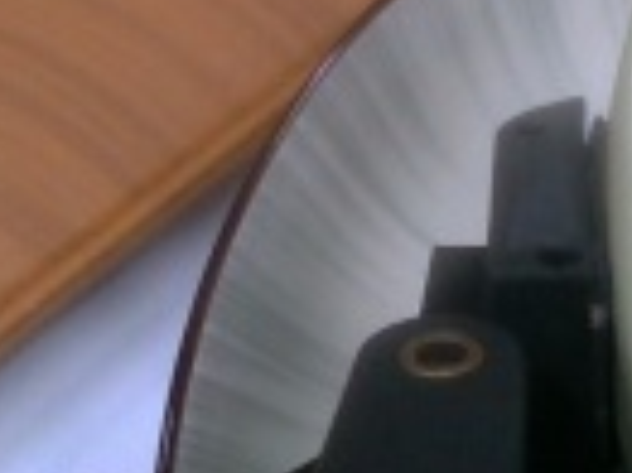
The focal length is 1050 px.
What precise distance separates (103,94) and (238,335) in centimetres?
5.3

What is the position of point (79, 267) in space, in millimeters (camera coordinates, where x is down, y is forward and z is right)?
(3, 132, -27)

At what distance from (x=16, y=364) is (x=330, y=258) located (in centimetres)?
4.2

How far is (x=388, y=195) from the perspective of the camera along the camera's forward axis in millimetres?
127

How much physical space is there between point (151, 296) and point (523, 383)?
7.9 cm

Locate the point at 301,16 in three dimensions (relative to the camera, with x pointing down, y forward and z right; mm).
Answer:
(-32, 154, -2)

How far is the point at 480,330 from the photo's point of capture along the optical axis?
0.246ft

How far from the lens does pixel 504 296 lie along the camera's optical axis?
78mm

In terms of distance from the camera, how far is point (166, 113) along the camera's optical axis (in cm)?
14.9

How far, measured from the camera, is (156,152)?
14.6 centimetres

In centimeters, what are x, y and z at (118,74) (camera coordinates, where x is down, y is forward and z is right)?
(-2.2, 15.0, -2.6)

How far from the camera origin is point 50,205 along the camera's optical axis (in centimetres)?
14.3

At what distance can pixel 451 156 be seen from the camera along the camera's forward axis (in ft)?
0.433

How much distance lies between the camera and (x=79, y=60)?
0.496 feet

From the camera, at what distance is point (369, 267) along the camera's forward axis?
126 mm

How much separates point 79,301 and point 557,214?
0.249ft

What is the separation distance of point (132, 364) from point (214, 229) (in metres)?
0.020
